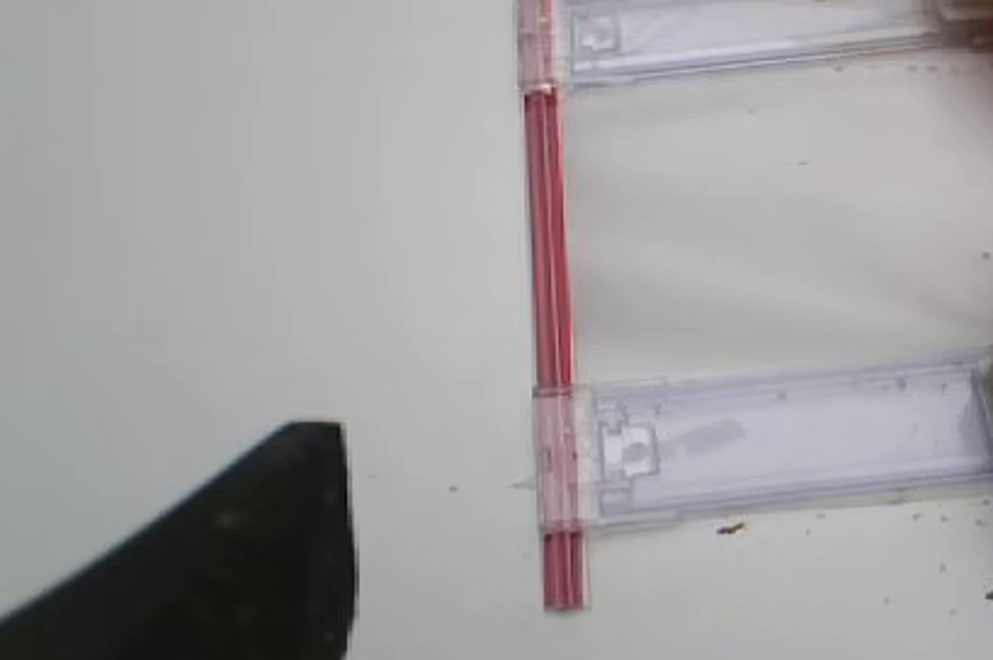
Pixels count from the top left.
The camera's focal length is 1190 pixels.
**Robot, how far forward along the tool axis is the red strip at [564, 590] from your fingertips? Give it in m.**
0.15 m

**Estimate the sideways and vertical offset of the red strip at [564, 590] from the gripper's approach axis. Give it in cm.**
3 cm to the left, then 13 cm down

